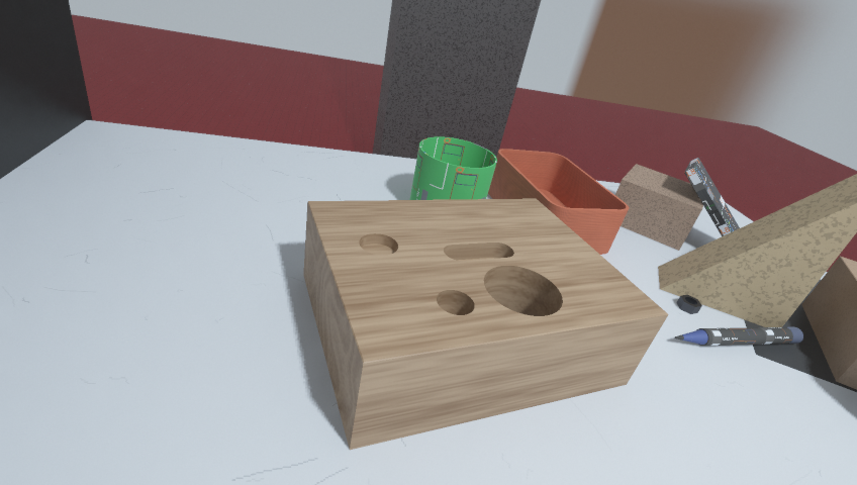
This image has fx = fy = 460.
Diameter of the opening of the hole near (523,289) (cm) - 4.8cm
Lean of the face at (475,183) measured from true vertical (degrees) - 0 degrees
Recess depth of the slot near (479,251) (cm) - 1.3cm
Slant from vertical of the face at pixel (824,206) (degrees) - 36 degrees
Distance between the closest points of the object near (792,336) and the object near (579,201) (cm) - 11.9cm
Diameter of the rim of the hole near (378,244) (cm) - 2.5cm
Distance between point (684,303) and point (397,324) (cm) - 29.6cm
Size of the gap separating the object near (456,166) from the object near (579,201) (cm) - 3.2cm
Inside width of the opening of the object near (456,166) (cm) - 7.4cm
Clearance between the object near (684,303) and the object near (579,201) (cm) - 8.1cm
